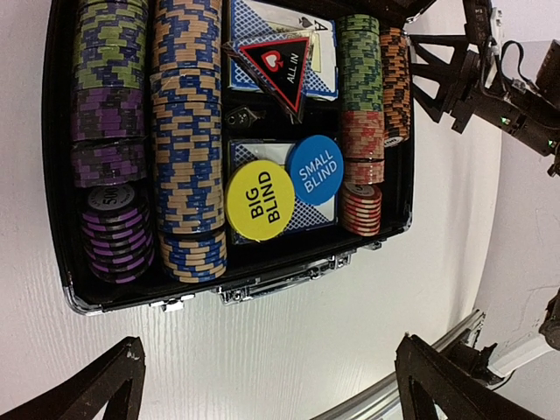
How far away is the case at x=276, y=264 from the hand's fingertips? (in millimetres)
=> about 99 mm
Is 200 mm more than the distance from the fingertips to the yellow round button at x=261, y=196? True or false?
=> true
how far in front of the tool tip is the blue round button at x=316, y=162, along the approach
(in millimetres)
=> about 136 mm
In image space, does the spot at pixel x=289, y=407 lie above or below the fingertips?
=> below
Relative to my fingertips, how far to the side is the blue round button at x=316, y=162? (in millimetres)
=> 31 mm to the right
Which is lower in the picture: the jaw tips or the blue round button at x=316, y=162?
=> the jaw tips
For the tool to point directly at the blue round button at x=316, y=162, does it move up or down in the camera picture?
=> up
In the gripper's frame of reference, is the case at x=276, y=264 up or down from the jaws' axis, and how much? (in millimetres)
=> 29 mm down
